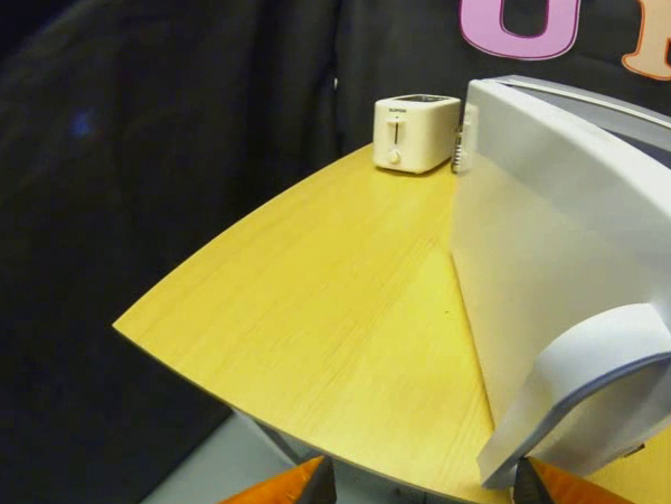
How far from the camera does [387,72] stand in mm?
790

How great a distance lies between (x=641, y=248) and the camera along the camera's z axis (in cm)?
7.9

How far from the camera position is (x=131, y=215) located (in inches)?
22.29

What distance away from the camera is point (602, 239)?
103 millimetres

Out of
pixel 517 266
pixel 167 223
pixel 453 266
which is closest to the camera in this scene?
pixel 517 266

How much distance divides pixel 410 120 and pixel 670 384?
60.8 cm

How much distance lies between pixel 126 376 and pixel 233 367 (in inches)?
20.02

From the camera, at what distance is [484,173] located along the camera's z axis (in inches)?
10.10

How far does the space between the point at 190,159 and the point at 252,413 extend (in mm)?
561

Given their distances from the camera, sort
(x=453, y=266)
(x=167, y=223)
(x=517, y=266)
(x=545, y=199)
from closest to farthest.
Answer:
(x=545, y=199)
(x=517, y=266)
(x=453, y=266)
(x=167, y=223)

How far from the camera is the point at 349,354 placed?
0.304 meters

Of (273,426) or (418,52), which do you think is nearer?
(273,426)

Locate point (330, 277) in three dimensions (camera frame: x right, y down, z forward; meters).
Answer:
(-0.006, 0.032, 0.401)

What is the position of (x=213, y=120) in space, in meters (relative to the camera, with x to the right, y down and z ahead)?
(-0.256, -0.302, 0.646)

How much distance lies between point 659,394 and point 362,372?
244 millimetres

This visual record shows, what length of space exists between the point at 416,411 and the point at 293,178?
0.783 meters

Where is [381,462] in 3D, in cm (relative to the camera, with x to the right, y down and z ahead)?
(2.6, 16.8, 21.3)

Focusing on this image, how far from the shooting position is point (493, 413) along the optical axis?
222 millimetres

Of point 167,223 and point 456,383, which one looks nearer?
point 456,383

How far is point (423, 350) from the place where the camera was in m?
0.300

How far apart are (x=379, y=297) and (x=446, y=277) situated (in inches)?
3.31

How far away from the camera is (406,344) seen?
0.307 metres

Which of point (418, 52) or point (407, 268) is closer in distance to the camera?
point (407, 268)
